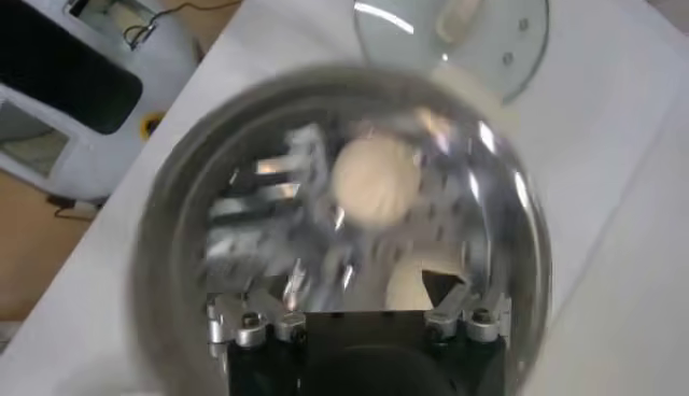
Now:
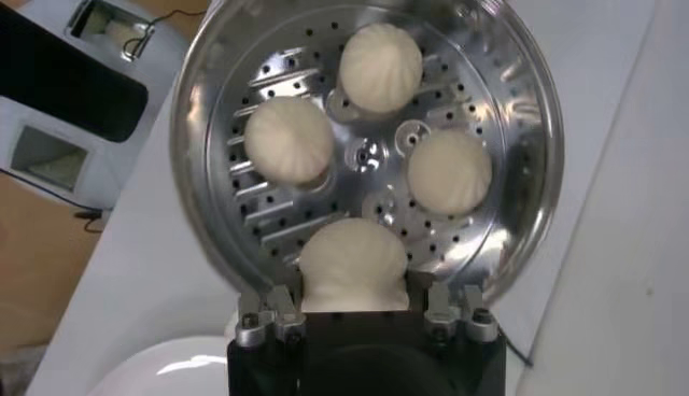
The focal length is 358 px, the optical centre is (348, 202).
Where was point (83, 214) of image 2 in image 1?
[55, 200]
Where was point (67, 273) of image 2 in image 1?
[29, 253]
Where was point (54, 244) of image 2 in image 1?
[20, 221]
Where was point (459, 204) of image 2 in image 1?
hidden
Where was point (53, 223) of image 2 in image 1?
[22, 199]
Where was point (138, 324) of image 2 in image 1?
[82, 374]
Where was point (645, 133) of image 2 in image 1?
[636, 245]
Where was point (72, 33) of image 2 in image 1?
[71, 12]
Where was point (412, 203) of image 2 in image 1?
hidden
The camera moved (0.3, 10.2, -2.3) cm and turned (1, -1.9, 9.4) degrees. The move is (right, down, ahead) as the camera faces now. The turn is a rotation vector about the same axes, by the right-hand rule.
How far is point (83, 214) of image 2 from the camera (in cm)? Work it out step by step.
In image 1: (55, 200)
Lens distortion: small
Without the rotation = (55, 200) rotated by (-1, 1.9, -9.4) degrees = (78, 252)
Disparity in y = 252 - 214 = 38 px
Pixels from centre = 252 - 202 = 50 px
Depth = (focal length · move down - pixels from centre · move ahead) / disparity = (358 · 10.2 - 50 · (-2.3)) / 38 = (3651.6 - (-115)) / 38 = 3766.6 / 38 = 99.1 cm
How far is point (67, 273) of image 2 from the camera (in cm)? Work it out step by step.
In image 1: (29, 253)
Lens distortion: small
Without the rotation = (29, 253) rotated by (-1, 1.9, -9.4) degrees = (61, 307)
Disparity in y = 307 - 273 = 34 px
Pixels from centre = 307 - 202 = 105 px
Depth = (focal length · move down - pixels from centre · move ahead) / disparity = (358 · 10.2 - 105 · (-2.3)) / 34 = (3651.6 - (-241.5)) / 34 = 3893.1 / 34 = 114.5 cm
